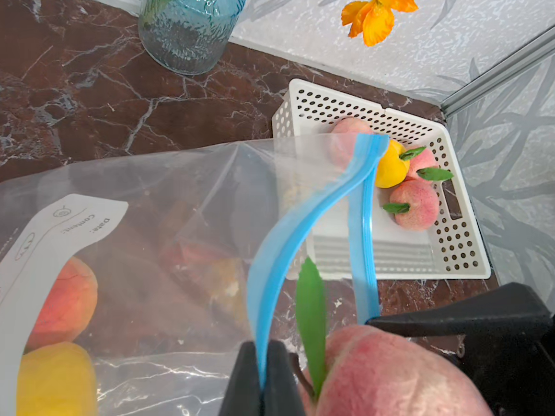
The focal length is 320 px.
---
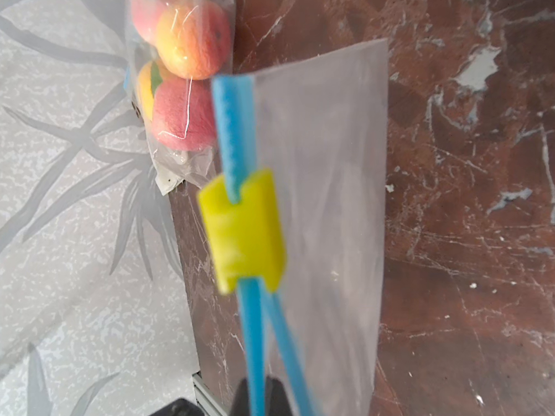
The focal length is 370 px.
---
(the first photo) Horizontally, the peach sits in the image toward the right.
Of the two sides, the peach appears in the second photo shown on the left.
